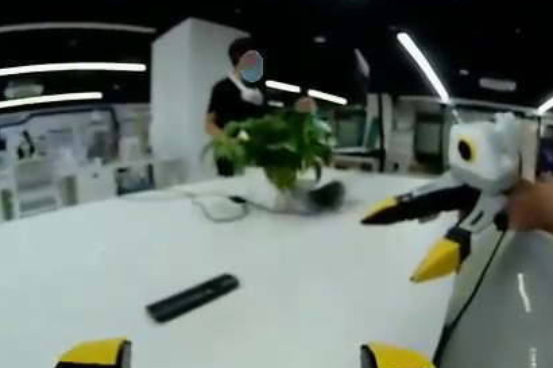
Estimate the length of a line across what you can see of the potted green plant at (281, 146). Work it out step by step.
Physical size ≈ 34.0 cm
Endpoints: (228, 124), (325, 165)
Size in the image = √((325 - 228)² + (165 - 124)²) = 105 px
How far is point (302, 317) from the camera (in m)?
0.346
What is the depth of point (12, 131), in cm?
270.0
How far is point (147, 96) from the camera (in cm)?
407.0
